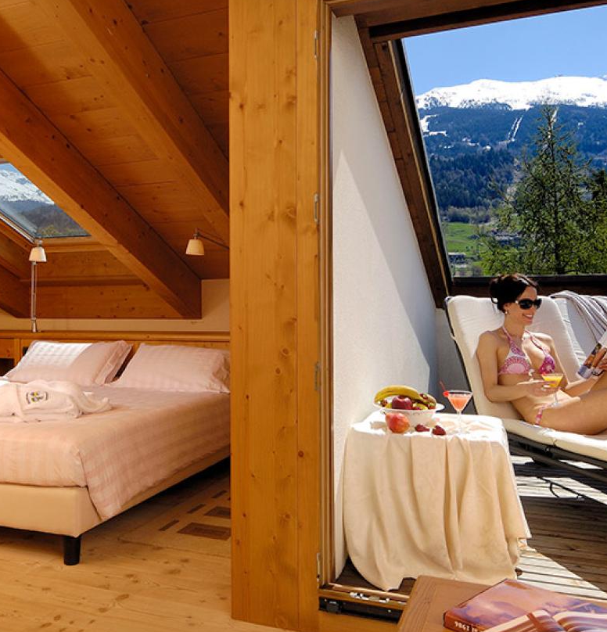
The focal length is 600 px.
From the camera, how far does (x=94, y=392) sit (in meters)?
4.02

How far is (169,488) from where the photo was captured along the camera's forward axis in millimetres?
3512

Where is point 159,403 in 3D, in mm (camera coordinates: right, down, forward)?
(-849, 519, 3495)

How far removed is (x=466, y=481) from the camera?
2.14 meters

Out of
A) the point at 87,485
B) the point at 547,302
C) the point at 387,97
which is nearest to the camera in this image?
the point at 87,485

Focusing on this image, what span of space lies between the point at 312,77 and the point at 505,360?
1767mm

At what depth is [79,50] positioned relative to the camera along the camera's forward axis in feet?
9.18

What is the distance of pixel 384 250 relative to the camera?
121 inches

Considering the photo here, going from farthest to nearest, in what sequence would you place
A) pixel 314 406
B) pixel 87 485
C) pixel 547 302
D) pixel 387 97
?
pixel 547 302, pixel 387 97, pixel 87 485, pixel 314 406

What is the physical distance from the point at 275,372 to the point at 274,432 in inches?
7.9

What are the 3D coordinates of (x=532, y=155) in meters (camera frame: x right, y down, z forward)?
(1.80, -1.26, 4.84)

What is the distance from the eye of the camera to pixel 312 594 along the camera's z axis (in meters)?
1.96

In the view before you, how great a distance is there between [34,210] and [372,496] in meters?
3.95

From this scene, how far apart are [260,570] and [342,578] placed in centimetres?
31

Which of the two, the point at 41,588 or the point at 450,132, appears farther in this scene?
the point at 450,132

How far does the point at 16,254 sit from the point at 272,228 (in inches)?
165

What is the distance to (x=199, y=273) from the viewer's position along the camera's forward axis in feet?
16.6

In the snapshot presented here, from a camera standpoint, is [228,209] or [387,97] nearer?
[387,97]

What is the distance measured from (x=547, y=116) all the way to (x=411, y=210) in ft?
5.08

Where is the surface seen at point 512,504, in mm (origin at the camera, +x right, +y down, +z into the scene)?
(746, 671, 2127)

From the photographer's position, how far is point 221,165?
3.78 meters

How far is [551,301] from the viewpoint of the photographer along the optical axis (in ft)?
12.5

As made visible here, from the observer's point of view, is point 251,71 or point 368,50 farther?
point 368,50
